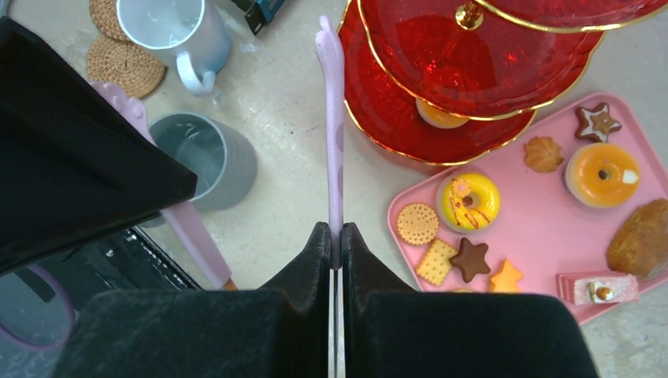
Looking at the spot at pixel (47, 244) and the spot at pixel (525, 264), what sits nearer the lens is the spot at pixel (47, 244).
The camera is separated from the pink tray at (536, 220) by 39.0 cm.
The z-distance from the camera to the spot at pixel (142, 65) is 40.9 cm.
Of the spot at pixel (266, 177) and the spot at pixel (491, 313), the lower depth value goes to the spot at pixel (491, 313).
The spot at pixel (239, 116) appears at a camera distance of 40.9 cm.
